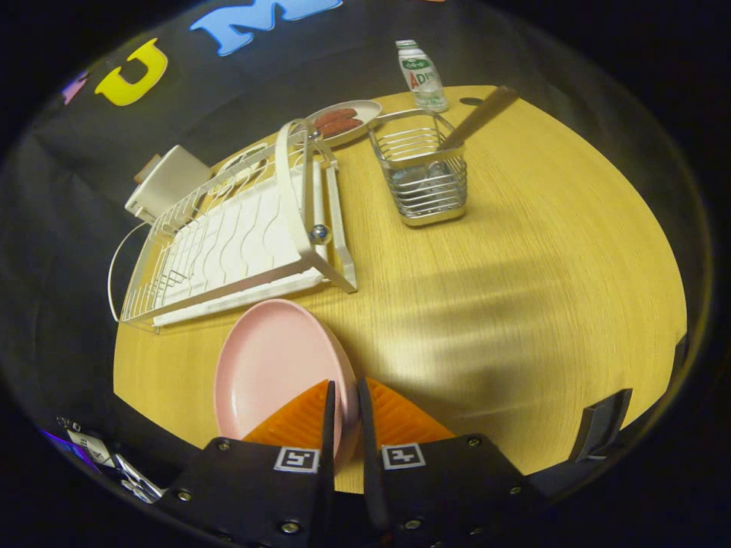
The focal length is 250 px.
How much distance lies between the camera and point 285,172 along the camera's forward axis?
0.563ft

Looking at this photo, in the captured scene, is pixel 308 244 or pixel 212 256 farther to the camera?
pixel 212 256

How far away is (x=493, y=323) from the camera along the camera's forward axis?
0.584 ft

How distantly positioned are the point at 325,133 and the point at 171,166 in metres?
0.382

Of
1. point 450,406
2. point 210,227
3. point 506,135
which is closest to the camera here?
point 450,406

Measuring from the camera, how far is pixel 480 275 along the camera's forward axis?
0.204 metres

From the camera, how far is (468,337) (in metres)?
0.179

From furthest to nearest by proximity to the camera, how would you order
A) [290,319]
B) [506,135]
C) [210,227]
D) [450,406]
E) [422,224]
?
1. [210,227]
2. [506,135]
3. [422,224]
4. [290,319]
5. [450,406]

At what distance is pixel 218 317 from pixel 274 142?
1.732 ft

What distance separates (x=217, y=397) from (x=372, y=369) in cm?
17.0

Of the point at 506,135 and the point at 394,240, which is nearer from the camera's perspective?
the point at 394,240

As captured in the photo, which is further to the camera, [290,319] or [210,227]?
[210,227]

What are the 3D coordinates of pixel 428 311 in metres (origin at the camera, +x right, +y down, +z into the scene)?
(0.053, 0.036, 0.204)

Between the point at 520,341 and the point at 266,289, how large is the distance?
0.841 ft

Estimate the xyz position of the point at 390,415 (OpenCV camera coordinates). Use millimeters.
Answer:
(13, 74, 97)

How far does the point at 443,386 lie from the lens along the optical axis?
6.48 inches

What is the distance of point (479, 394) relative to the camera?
0.151 metres

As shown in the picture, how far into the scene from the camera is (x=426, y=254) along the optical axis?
236 mm

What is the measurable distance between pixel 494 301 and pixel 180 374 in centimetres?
41.3

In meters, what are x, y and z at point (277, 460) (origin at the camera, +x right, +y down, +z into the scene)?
(-0.027, 0.070, 0.055)

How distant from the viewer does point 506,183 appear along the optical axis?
0.246 metres

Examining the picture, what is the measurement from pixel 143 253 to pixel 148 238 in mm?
44

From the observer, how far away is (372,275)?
0.244 meters
